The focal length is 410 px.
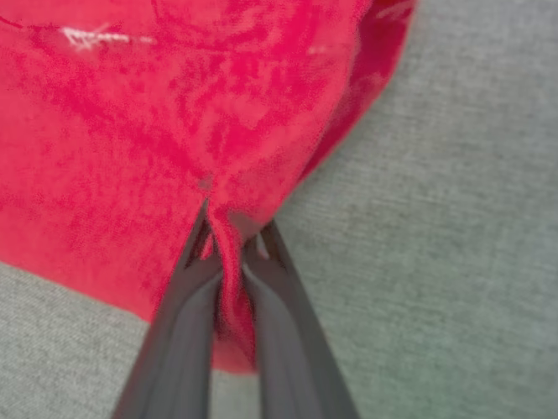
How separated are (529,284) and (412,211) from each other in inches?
1.20

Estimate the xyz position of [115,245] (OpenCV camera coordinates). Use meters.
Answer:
(-0.047, 0.010, 0.113)

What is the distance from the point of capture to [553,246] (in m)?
0.100

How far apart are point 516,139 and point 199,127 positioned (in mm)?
76

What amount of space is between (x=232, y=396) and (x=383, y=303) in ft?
0.154

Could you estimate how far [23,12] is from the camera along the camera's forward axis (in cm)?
10.7

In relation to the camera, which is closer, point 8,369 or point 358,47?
point 358,47

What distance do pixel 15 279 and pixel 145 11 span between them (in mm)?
89

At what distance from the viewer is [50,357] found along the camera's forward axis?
0.119 meters

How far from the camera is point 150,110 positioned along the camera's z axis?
0.107 metres

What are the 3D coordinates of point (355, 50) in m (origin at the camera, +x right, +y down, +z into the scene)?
(0.018, -0.038, 0.097)

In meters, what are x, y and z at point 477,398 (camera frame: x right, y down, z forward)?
(0.047, 0.045, 0.105)

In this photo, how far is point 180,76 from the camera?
10.5 centimetres

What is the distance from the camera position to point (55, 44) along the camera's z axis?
0.109 m

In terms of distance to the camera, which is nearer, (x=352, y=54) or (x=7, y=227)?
(x=352, y=54)

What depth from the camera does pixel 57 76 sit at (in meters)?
0.111

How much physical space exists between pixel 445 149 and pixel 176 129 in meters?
0.067

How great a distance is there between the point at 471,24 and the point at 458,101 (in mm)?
19

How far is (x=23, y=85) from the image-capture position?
113 mm

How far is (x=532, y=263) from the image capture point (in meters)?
0.101

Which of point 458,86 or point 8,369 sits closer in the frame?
point 458,86
